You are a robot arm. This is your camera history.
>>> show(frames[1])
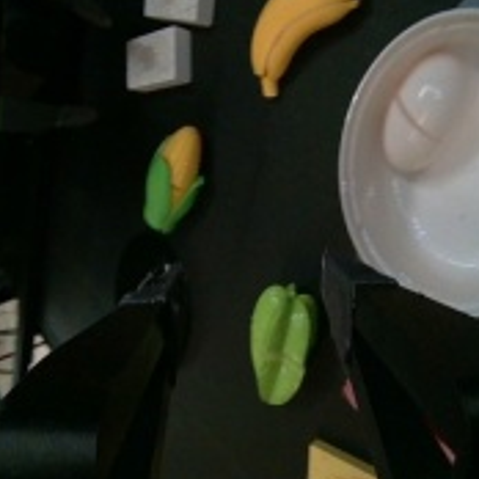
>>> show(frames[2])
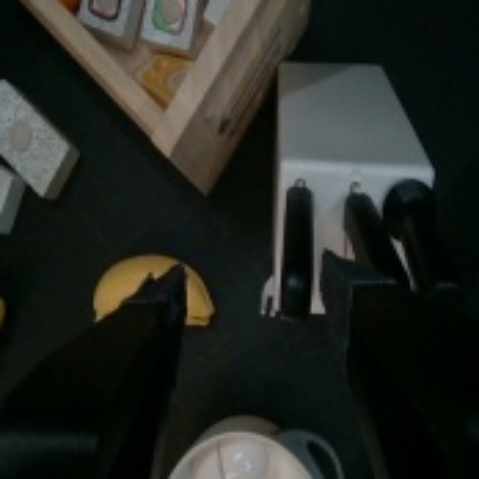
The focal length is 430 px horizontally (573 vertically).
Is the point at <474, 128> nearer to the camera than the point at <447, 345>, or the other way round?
the point at <447, 345>
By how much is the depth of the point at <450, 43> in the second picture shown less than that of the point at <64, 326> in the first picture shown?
21.1 cm
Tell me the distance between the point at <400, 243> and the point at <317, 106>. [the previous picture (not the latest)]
10.4 cm
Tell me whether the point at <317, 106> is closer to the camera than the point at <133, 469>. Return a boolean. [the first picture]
false
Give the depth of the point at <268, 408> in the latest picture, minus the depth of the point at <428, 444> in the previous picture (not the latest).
23.1 cm
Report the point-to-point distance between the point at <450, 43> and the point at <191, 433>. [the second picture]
30.9 cm
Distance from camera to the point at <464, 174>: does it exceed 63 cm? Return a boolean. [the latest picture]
false
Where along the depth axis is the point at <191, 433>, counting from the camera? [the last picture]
34.4 cm
